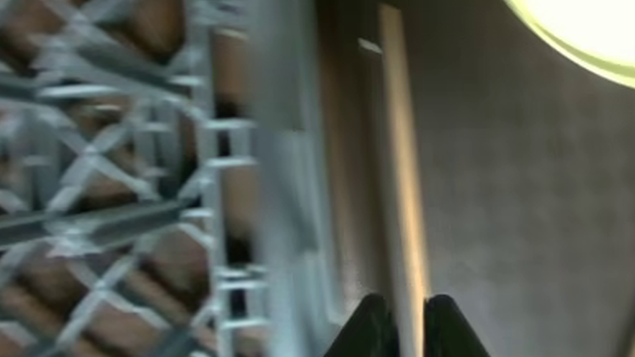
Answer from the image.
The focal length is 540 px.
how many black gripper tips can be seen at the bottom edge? there are two black gripper tips.
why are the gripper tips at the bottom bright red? they aren't red, the gripper tips are black.
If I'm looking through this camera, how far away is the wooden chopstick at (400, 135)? Approximately 23.7 cm
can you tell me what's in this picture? a blurry close-up of a grey plastic lattice basket or crate beside a thin wooden stick on a dark surface, with part of a pale yellowish round object in the top right corner and black gripper tips at the bottom.
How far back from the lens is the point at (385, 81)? Approximately 23.7 cm
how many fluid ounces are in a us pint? there are 16 us fluid ounces in a us pint.
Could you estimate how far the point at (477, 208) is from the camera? Approximately 23.6 cm
